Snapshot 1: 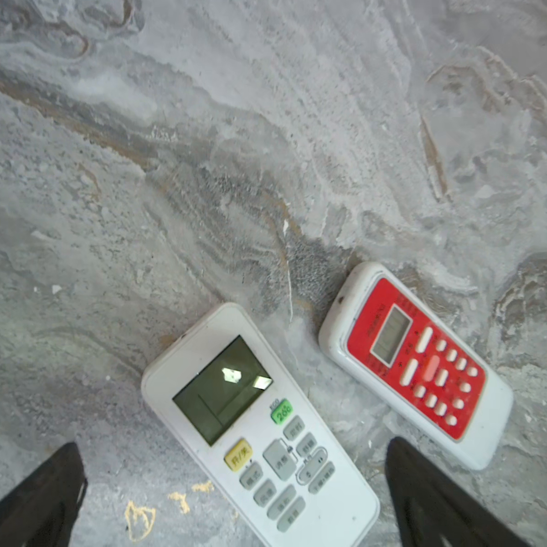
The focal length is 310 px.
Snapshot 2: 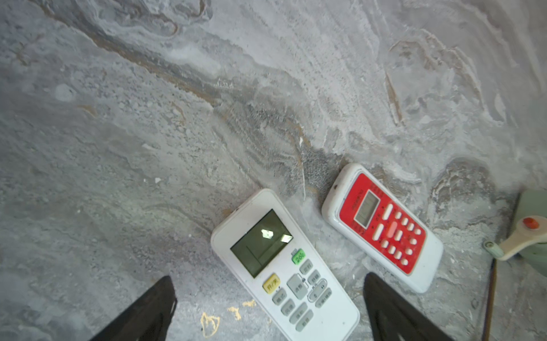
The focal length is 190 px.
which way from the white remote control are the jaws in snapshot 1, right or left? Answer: Left.
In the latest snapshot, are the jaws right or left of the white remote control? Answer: Left.
